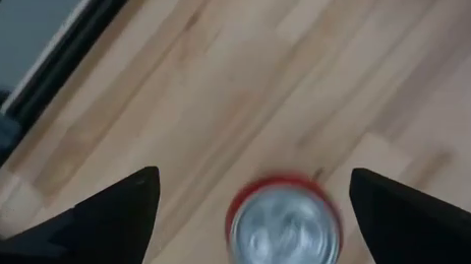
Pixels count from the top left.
The left-right offset of the red aluminium can at column 283, row 225 with respect to the end effector is 1.7 cm to the right.
In the end effector frame, the vertical misalignment between the approach axis and the red aluminium can at column 283, row 225 is 4.7 cm down.
